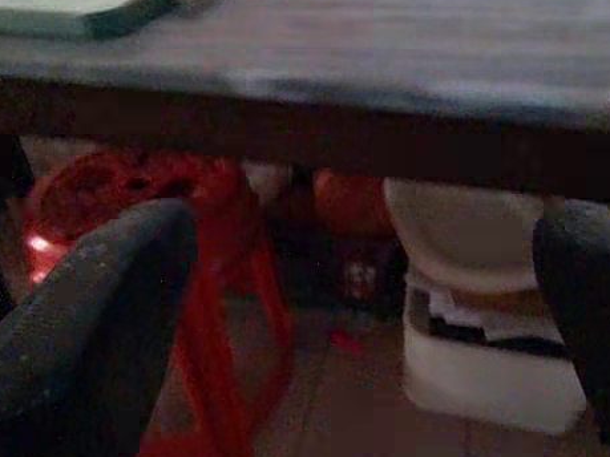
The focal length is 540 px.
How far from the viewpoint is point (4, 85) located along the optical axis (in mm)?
409

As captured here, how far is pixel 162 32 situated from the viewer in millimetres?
429

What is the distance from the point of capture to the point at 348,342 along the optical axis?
101.8 centimetres

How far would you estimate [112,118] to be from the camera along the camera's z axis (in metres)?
0.404

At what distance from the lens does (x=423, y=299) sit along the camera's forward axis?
0.823m

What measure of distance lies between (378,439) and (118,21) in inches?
29.63

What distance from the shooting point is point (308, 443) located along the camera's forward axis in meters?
0.914

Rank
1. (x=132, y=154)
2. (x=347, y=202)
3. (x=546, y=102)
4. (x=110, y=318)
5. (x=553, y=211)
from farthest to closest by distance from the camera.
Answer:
(x=347, y=202) > (x=132, y=154) > (x=546, y=102) > (x=553, y=211) > (x=110, y=318)

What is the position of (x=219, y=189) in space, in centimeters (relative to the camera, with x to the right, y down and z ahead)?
(-10.4, -5.0, 67.9)

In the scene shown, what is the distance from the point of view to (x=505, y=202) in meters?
0.846

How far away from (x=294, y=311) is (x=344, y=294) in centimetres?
12.2

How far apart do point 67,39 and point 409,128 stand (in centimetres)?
27.7

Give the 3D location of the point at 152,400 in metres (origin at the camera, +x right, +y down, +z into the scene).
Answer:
(-0.022, 0.025, 0.082)

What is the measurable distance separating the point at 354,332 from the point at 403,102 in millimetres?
766

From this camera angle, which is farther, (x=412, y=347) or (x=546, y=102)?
(x=412, y=347)

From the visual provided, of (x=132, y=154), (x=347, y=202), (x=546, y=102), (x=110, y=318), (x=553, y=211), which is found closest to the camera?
(x=110, y=318)

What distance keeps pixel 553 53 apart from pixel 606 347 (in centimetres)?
36.6

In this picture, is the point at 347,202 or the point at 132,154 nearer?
the point at 132,154

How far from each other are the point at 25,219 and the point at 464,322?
1.896 ft

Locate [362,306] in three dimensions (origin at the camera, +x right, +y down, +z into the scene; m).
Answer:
(0.111, 0.147, 1.038)

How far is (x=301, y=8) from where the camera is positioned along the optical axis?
1.564 feet

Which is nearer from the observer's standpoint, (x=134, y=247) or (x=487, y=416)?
(x=134, y=247)

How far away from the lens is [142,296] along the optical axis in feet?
0.256
